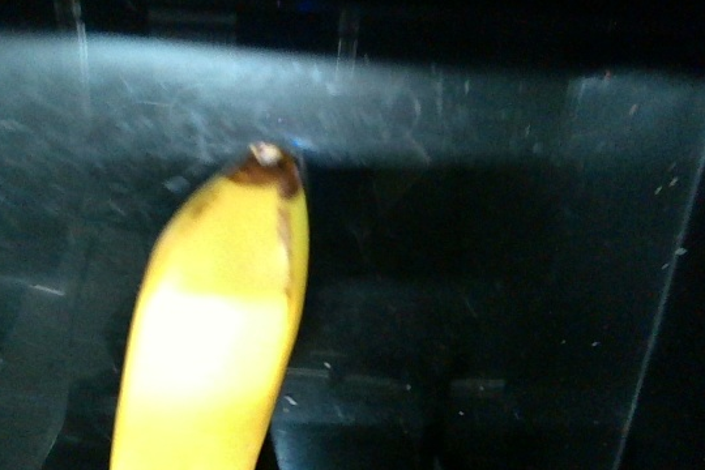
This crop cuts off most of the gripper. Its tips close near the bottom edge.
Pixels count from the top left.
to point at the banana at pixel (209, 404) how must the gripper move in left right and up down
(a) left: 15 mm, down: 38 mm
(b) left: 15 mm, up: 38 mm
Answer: (b) left: 15 mm, up: 38 mm
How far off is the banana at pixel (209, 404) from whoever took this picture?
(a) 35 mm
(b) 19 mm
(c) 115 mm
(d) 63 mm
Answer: (c) 115 mm
